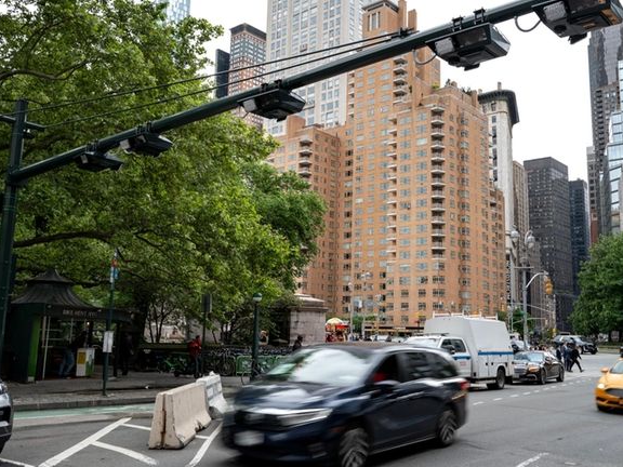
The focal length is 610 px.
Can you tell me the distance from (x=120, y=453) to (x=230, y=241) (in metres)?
9.86

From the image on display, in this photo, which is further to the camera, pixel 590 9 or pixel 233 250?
pixel 233 250

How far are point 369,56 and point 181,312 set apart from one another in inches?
1127

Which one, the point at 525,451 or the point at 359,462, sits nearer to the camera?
the point at 359,462

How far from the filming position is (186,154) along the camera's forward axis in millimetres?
17229

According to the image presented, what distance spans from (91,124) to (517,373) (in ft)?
61.4

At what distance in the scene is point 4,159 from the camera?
18165 mm

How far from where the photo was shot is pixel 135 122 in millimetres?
16298

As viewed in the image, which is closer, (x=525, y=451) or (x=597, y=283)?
(x=525, y=451)

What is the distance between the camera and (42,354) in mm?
20413

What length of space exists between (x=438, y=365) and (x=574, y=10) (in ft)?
18.3

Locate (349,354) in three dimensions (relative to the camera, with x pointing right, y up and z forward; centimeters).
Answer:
(55, -173, 873)

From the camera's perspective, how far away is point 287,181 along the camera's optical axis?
4457 centimetres

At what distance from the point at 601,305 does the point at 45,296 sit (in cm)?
7524

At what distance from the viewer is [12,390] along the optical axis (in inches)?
652

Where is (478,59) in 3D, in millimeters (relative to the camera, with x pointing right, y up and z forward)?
(2176, 2261, 7885)

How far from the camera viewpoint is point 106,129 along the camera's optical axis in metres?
16.1

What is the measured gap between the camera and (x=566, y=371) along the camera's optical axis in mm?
35712

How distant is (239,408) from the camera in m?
7.77

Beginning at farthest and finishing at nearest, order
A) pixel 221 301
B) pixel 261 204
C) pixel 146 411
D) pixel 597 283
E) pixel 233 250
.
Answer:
1. pixel 597 283
2. pixel 261 204
3. pixel 221 301
4. pixel 233 250
5. pixel 146 411

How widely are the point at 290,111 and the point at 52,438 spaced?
6735 mm

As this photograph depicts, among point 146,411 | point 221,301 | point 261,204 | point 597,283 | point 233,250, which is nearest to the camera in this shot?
point 146,411

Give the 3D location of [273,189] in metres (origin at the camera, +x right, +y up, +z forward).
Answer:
(-2.68, 3.06, 42.56)
